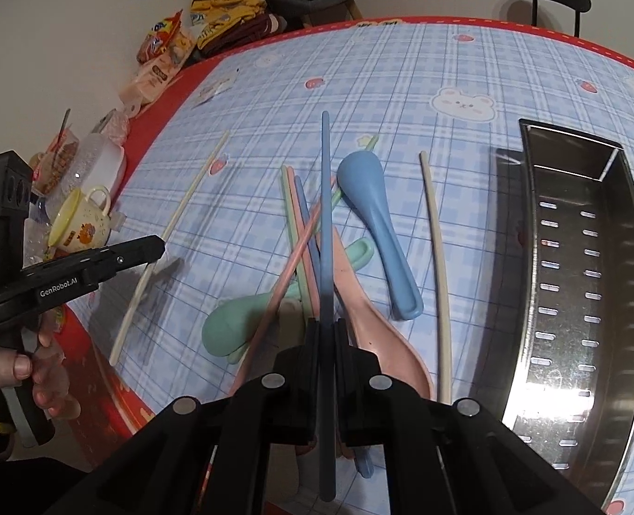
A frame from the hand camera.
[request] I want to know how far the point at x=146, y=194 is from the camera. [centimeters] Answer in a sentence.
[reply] Relative to the camera, the point at x=146, y=194 sits at a depth of 36.5 cm.
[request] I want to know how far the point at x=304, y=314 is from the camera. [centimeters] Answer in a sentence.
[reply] Relative to the camera, the point at x=304, y=314 sits at a depth of 18.6 cm.
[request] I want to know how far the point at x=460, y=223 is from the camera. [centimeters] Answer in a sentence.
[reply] Relative to the camera, the point at x=460, y=223 sits at a depth of 18.2 cm.
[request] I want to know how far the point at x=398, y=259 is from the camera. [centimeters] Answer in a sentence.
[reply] Relative to the camera, the point at x=398, y=259 sits at a depth of 18.2 cm.
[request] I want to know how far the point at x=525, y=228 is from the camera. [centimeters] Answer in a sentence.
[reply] Relative to the camera, the point at x=525, y=228 sits at a depth of 15.9 cm.
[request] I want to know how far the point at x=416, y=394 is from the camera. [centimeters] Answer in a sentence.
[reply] Relative to the camera, the point at x=416, y=394 sits at a depth of 6.6 cm.
